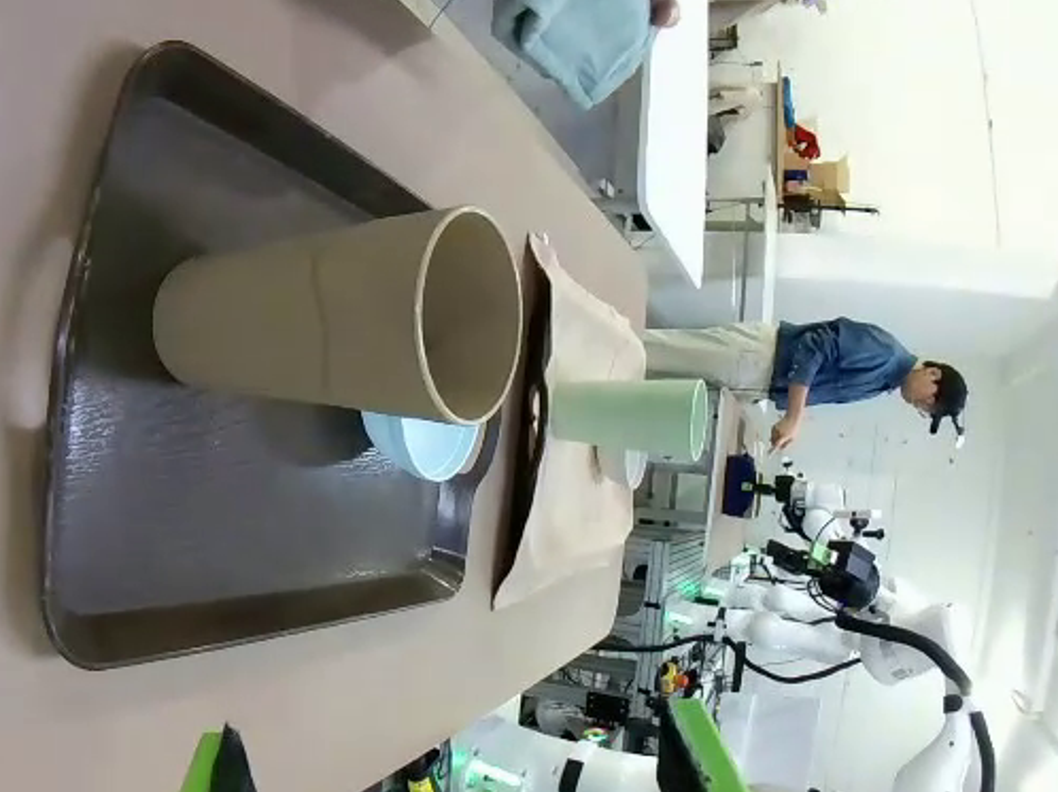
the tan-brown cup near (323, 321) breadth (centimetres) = 7.1
